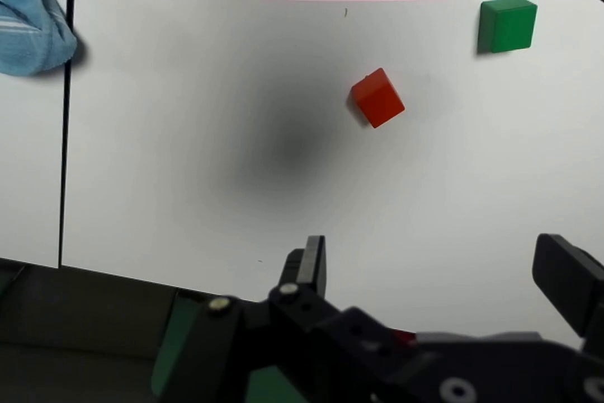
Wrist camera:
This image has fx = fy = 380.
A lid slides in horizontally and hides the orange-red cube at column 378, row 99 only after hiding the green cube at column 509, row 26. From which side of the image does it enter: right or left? right
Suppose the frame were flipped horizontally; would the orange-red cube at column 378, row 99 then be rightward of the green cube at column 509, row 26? yes
